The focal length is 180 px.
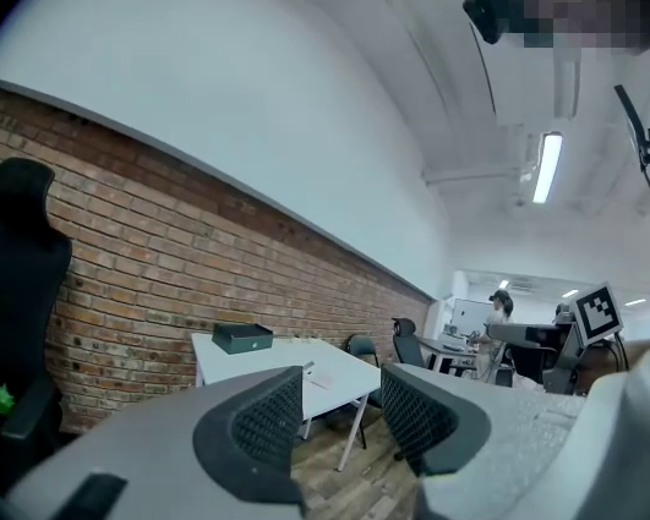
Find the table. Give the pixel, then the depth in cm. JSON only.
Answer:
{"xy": [348, 378], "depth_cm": 72.0}

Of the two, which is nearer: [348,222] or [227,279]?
[227,279]

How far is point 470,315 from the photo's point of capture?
3561mm

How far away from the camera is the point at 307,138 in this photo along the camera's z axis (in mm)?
947

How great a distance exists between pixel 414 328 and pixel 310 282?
1.156 m

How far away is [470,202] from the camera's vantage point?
103.26 inches

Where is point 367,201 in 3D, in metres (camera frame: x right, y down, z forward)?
(0.319, -0.451, 1.350)

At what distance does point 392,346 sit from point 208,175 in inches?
99.21

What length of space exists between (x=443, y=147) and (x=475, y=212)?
1689mm

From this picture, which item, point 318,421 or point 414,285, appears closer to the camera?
point 318,421

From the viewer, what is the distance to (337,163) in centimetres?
111.1

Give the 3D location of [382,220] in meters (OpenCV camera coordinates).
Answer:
(0.484, -0.339, 1.506)

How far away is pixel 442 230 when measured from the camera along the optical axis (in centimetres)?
288.9

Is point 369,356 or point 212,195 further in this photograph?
point 369,356

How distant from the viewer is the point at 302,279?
118.0 centimetres

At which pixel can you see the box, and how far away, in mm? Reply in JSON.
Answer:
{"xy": [242, 339], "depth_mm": 721}

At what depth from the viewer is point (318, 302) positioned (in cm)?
127.6

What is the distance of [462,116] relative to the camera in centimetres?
144.0

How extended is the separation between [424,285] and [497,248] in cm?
185.3
